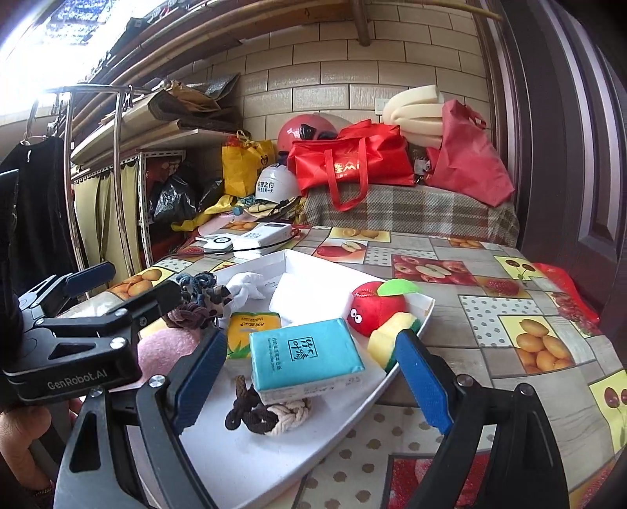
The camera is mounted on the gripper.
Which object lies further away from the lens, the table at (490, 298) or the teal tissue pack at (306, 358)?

the table

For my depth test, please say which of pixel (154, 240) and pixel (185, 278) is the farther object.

pixel (154, 240)

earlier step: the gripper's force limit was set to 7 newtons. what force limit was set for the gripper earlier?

it was set to 7 newtons.

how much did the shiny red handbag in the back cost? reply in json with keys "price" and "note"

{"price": null, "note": "can't tell what it cost from a photo"}

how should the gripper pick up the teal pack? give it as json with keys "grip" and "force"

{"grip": "close the jaws on two opposite sides of the pack", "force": "gentle, so the soft wrapper doesn't get crushed or torn"}

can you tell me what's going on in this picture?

a gripper with blue-lined jaws is held over a white tray of small items on a table with a colourful food-print cover, with bags and helmets in the background.

